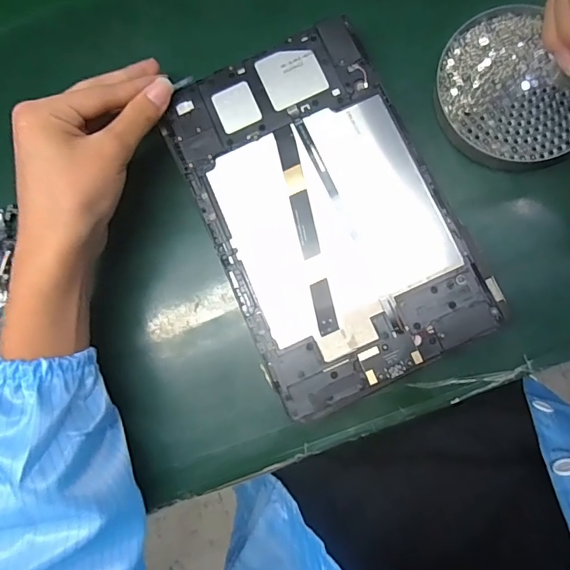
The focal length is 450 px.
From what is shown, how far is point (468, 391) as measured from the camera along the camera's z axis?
11.72 inches

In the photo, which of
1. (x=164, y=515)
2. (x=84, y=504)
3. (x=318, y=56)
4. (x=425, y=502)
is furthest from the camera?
(x=164, y=515)

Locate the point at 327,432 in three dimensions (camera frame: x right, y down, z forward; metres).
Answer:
(0.030, 0.099, 0.314)

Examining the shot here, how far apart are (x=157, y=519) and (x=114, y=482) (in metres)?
0.918

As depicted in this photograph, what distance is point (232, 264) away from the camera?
0.304m

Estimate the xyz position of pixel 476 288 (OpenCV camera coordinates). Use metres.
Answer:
(0.122, 0.002, 0.273)

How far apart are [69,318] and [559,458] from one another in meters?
0.372

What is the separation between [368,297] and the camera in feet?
0.933

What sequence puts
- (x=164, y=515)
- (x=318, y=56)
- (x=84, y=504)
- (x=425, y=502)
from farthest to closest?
1. (x=164, y=515)
2. (x=425, y=502)
3. (x=318, y=56)
4. (x=84, y=504)

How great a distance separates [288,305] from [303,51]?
0.179m

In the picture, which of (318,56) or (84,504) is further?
(318,56)

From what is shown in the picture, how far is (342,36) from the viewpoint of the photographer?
0.295m

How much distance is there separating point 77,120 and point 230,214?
0.354 feet

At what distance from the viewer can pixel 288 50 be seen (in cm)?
30.4

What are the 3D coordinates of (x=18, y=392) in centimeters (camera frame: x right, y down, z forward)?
(-14.6, 5.7, 27.1)

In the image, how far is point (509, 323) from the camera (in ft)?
0.985

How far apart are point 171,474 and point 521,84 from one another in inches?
14.40

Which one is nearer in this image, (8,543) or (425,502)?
(8,543)

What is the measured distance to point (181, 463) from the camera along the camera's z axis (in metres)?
0.331

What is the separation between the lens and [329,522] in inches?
15.43

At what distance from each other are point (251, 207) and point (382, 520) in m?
0.287

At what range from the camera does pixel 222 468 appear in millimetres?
328

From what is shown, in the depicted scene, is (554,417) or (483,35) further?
(554,417)
